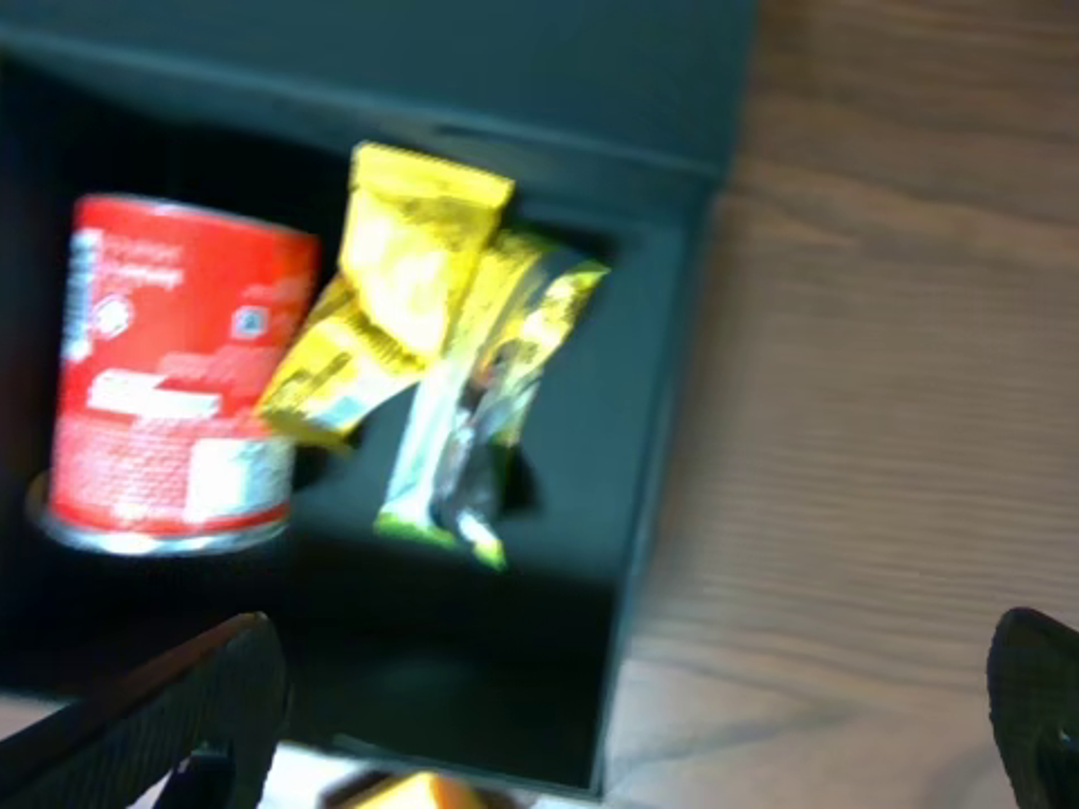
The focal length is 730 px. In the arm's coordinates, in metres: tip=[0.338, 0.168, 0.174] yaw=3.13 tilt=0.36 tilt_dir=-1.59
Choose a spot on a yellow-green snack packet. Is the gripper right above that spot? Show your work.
Yellow-green snack packet: pixel (479, 385)
Where the gripper would land: (625, 462)
Offset right in the image ≈ -0.046 m
Offset up in the image ≈ 0.030 m
Image right, in the arm's axes = (cos(yaw), sin(yaw)) = (cos(3.13), sin(3.13)) = (-1.000, 0.012)
Image up, in the arm's axes = (-sin(yaw), cos(yaw)) = (-0.012, -1.000)
Move = offset right × image right + offset up × image up = -0.046 × (-1.000, 0.012) + 0.030 × (-0.012, -1.000) = (0.046, -0.031) m
Goal = tip + move = (0.338, 0.168) + (0.046, -0.031) = (0.384, 0.137) m
Distance to move = √(0.046² + (-0.031)²) = 0.055 m
Lined up (within 0.02 m)? 0.055 ≥ 0.02, so no
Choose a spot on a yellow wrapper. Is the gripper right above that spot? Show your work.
Yellow wrapper: pixel (423, 210)
Where the gripper would land: (625, 462)
Offset right in the image ≈ -0.062 m
Offset up in the image ≈ 0.085 m
Image right, in the arm's axes = (cos(yaw), sin(yaw)) = (cos(3.13), sin(3.13)) = (-1.000, 0.012)
Image up, in the arm's axes = (-sin(yaw), cos(yaw)) = (-0.012, -1.000)
Move = offset right × image right + offset up × image up = -0.062 × (-1.000, 0.012) + 0.085 × (-0.012, -1.000) = (0.061, -0.086) m
Goal = tip + move = (0.338, 0.168) + (0.061, -0.086) = (0.399, 0.082) m
Distance to move = √(0.061² + (-0.086)²) = 0.105 m
Lined up (within 0.02 m)? 0.105 ≥ 0.02, so no
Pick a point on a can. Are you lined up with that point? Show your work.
Can: pixel (189, 277)
Where the gripper would land: (625, 462)
Offset right in the image ≈ -0.123 m
Offset up in the image ≈ 0.063 m
Image right, in the arm's axes = (cos(yaw), sin(yaw)) = (cos(3.13), sin(3.13)) = (-1.000, 0.012)
Image up, in the arm's axes = (-sin(yaw), cos(yaw)) = (-0.012, -1.000)
Move = offset right × image right + offset up × image up = -0.123 × (-1.000, 0.012) + 0.063 × (-0.012, -1.000) = (0.122, -0.064) m
Goal = tip + move = (0.338, 0.168) + (0.122, -0.064) = (0.460, 0.104) m
Distance to move = √(0.122² + (-0.064)²) = 0.138 m
Lined up (within 0.02 m)? 0.138 ≥ 0.02, so no
